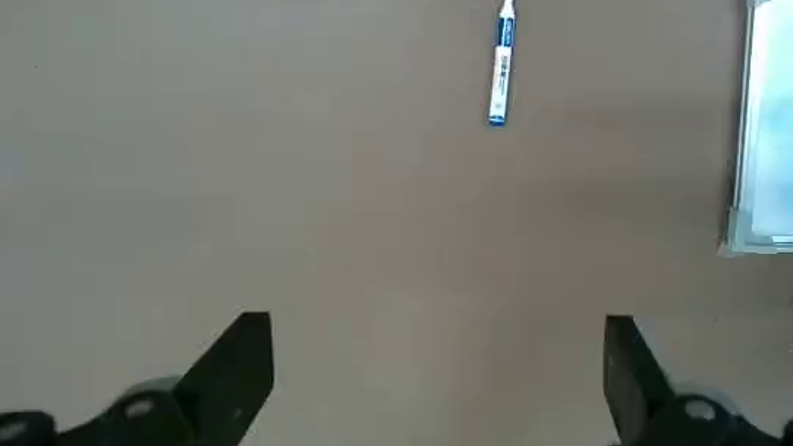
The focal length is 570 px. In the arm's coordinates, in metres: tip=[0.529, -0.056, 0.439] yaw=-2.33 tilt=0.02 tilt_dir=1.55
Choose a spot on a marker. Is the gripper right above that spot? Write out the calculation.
Marker: pixel (506, 16)
Where the gripper would land: (477, 128)
Error right in the picture ≈ 0.028 m
Error up in the picture ≈ 0.112 m
Picture right, in the arm's axes = (cos(yaw), sin(yaw)) = (cos(-2.33), sin(-2.33)) = (-0.688, -0.725)
Picture up, in the arm's axes = (-sin(yaw), cos(yaw)) = (0.725, -0.688)
Move = error right × picture right + error up × picture up = 0.028 × (-0.688, -0.725) + 0.112 × (0.725, -0.688) = (0.062, -0.097) m
Goal = tip + move = (0.529, -0.056) + (0.062, -0.097) = (0.591, -0.153) m
Distance to move = √(0.062² + (-0.097)²) = 0.115 m
Lined up (within 0.02 m)? 0.115 ≥ 0.02, so no
